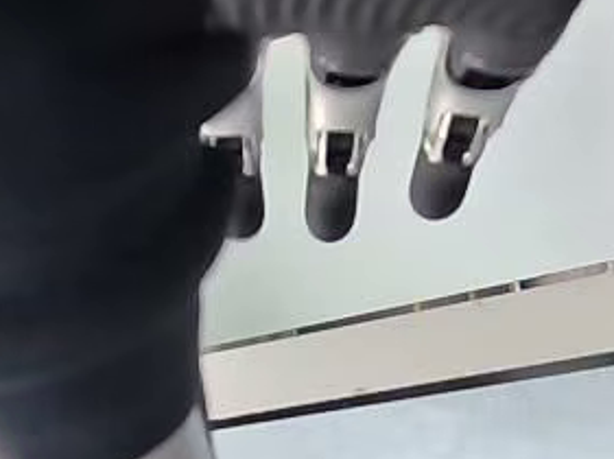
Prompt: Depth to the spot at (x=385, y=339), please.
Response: 22.1 in.

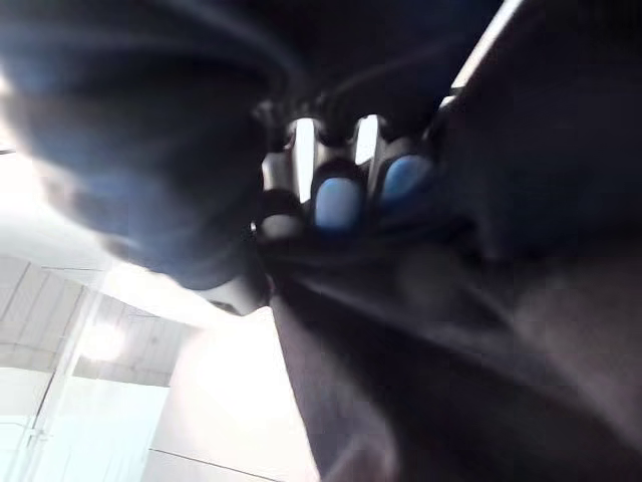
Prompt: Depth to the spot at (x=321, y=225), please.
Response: 3.9 in.

